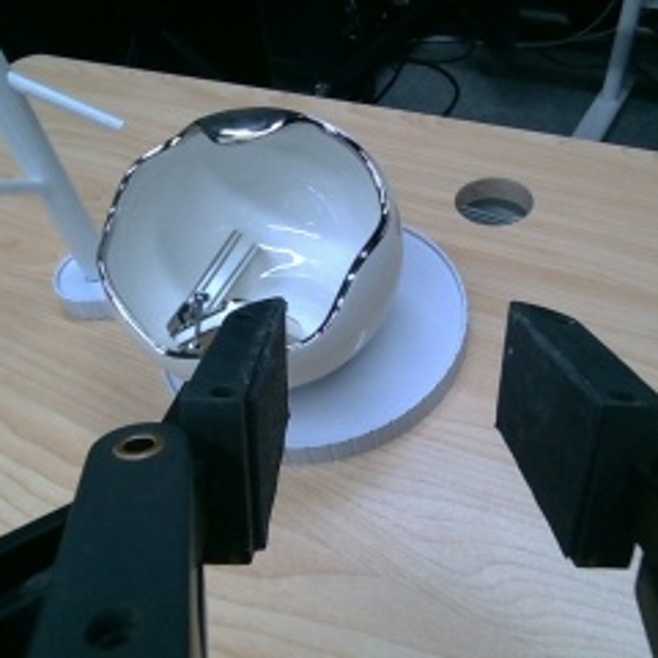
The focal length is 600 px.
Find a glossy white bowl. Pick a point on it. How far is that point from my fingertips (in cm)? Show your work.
Where the fingertips would meet: pixel (394, 363), depth ≈ 11.2 cm
Glossy white bowl: pixel (253, 201), depth ≈ 32.2 cm
Ahead = object depth − fingertip depth = 32.2 − 11.2 = 21.0 cm
Right of the fingertips ≈ -5.9 cm
Down from the fingertips ≈ -7.5 cm
Total distance = √(ahead² + right² + down²) = √(21.0² + (-5.9)² + (-7.5)²) = 23.1 cm
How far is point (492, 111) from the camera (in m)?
1.604
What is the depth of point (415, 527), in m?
0.256
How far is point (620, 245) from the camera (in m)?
0.351
